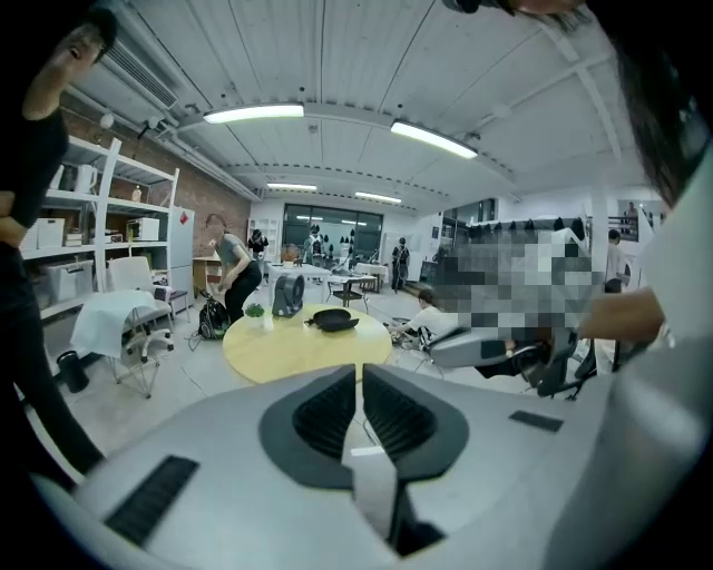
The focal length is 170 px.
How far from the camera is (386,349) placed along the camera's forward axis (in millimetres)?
521

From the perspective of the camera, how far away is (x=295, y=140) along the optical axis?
2291mm

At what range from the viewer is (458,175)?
8.975 ft

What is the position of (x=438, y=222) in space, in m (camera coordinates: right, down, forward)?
(2.646, -1.968, 5.002)

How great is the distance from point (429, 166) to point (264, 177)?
3.88m

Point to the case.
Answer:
[333,321]

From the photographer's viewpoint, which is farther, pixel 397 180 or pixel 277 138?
pixel 397 180

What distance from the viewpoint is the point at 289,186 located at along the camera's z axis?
356.2 cm

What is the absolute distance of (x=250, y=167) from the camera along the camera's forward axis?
3.04m

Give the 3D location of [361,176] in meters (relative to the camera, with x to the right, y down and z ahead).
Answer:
(0.101, -2.466, 3.530)

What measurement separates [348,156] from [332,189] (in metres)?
1.83

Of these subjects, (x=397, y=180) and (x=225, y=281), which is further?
(x=397, y=180)

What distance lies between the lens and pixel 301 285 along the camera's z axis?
0.76m

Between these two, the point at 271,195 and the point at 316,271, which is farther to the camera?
the point at 271,195

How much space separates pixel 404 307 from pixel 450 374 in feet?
6.71

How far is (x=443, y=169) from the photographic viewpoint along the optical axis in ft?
8.81

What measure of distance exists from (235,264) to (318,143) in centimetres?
248.8

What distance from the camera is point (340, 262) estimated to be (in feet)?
16.49
